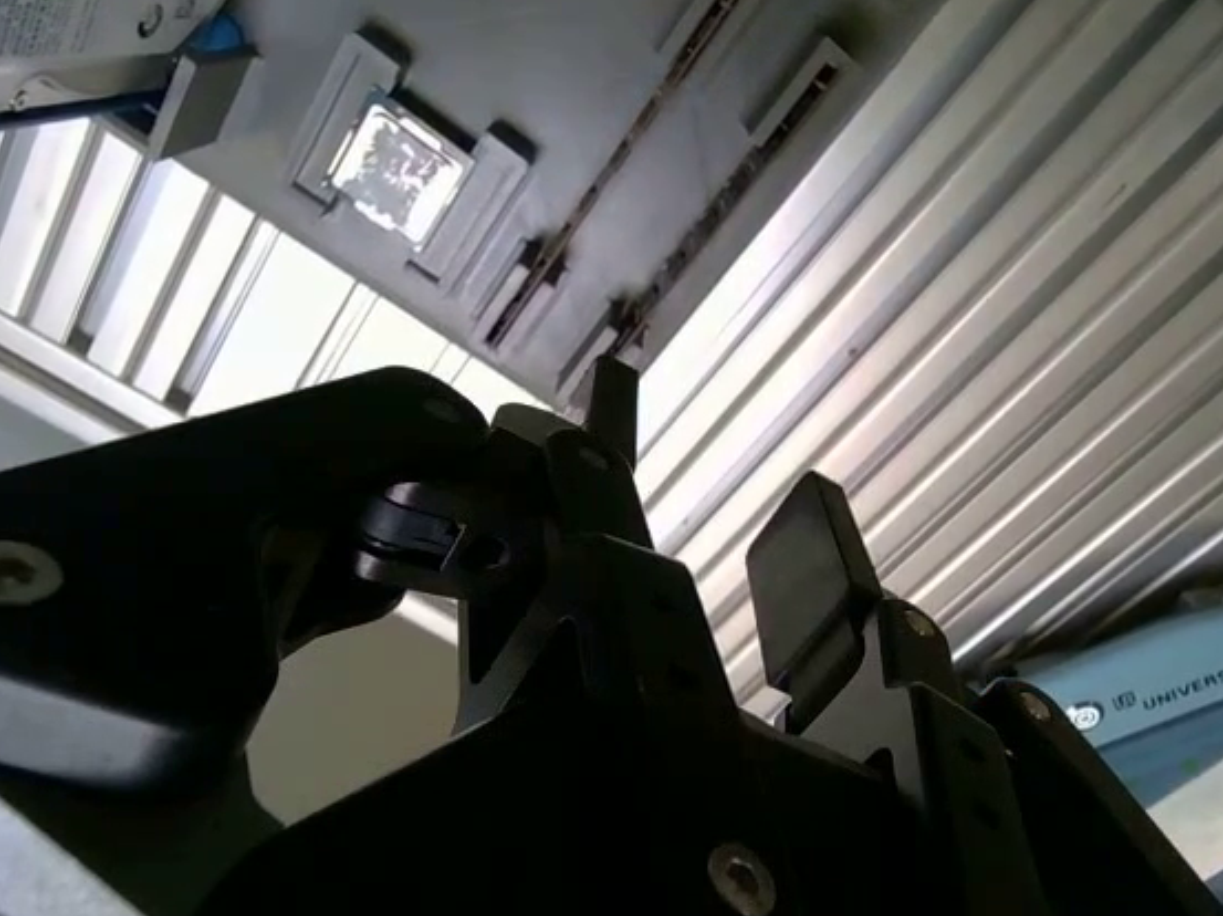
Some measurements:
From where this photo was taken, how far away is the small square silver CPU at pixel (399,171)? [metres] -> 0.280
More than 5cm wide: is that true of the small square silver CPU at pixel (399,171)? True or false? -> false
